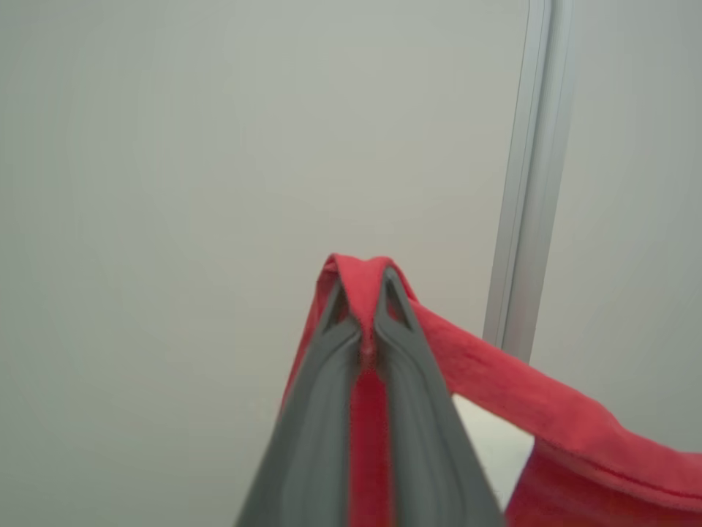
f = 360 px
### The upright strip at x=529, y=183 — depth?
15.6 inches

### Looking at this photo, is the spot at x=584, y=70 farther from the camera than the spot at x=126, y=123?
Yes

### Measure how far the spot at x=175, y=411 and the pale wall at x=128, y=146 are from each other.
10.4 inches

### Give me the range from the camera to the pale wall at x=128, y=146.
13.3 inches

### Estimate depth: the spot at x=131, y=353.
14.2 inches

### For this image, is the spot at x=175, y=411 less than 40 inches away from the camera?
Yes

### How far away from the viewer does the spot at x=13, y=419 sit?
14.0 inches

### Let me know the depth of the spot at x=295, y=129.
14.0 inches

